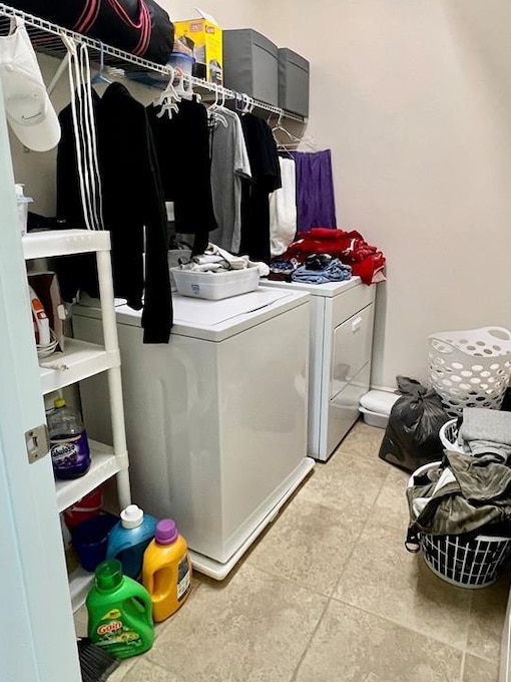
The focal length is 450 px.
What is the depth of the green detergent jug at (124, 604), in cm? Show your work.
Opposite edges: (114, 559), (122, 661)
Real size ≈ 30.1 cm
Apparent size = √((122 - 114)² + (661 - 559)²) = 102 px
Distance = focal length × real size / apparent size = 450 × 30.1 / 102 = 132.8 cm
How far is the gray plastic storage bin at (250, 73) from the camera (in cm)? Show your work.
Opposite edges: (250, 29), (250, 98)
Real size ≈ 34.5 cm
Apparent size = 98 - 29 = 69 px
Distance = focal length × real size / apparent size = 450 × 34.5 / 69 = 225.0 cm
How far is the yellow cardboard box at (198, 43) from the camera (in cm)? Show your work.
Opposite edges: (200, 14), (200, 78)
Real size ≈ 29.2 cm
Apparent size = 78 - 14 = 64 px
Distance = focal length × real size / apparent size = 450 × 29.2 / 64 = 205.3 cm
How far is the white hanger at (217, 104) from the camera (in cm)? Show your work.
Opposite edges: (214, 82), (214, 124)
Real size ≈ 19.0 cm
Apparent size = 124 - 82 = 42 px
Distance = focal length × real size / apparent size = 450 × 19.0 / 42 = 203.6 cm
